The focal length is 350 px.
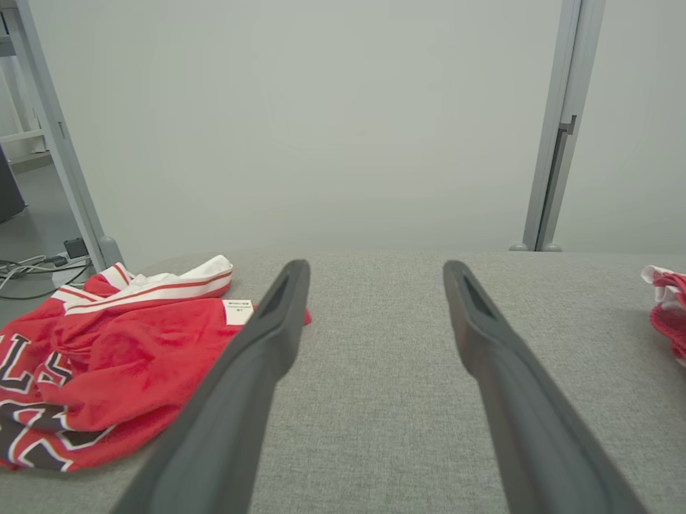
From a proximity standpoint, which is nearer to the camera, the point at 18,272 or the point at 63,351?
the point at 63,351

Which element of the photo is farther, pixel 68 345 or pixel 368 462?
pixel 68 345

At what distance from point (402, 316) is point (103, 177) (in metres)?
0.81

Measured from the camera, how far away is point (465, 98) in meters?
0.61

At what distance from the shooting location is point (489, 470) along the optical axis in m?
0.19

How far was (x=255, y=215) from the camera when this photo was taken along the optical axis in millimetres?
802

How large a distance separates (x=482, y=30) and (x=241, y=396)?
27.06 inches

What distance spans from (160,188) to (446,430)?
2.631ft

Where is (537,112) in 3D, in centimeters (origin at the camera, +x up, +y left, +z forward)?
(26.7, -35.6, 59.2)

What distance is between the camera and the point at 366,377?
0.26 metres

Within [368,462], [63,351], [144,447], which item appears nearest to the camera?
[368,462]

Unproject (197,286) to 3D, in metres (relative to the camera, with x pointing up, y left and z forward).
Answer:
(-0.028, 0.138, 0.354)

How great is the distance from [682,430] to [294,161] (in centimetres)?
69.2

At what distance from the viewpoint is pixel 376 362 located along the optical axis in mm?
277

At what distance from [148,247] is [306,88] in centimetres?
55.2

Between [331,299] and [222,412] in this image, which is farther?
[331,299]

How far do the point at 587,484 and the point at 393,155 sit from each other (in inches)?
26.75

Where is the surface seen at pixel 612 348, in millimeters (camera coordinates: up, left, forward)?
(-75, -218, 256)

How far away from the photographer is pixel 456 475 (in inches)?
7.66

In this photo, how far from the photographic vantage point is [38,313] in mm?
328

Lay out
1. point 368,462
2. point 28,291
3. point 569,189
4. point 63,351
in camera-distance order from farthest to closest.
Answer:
point 28,291 > point 569,189 > point 63,351 > point 368,462

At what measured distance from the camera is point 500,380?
2.58 inches

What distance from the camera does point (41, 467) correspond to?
0.706 ft
